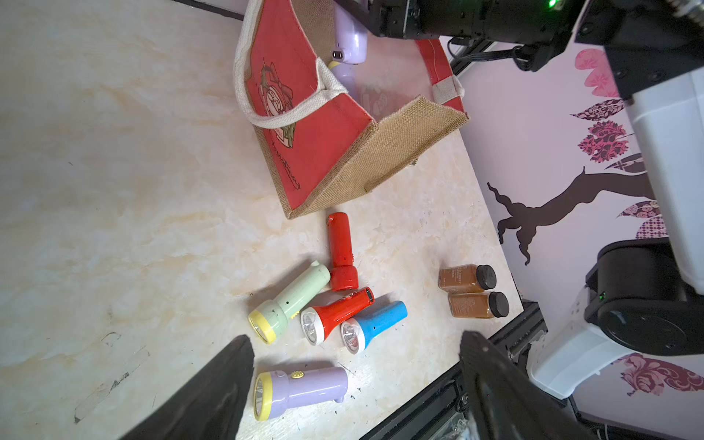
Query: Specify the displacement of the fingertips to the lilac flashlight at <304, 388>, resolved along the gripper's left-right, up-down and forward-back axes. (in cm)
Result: left: 6.4 cm / down: 23.9 cm / forward: 12.0 cm
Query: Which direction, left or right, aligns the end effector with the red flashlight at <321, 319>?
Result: left
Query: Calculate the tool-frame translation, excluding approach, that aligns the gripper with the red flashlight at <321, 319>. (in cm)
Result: left: 4.6 cm / down: 18.8 cm
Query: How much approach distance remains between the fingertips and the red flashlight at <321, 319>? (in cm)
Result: about 17.6 cm
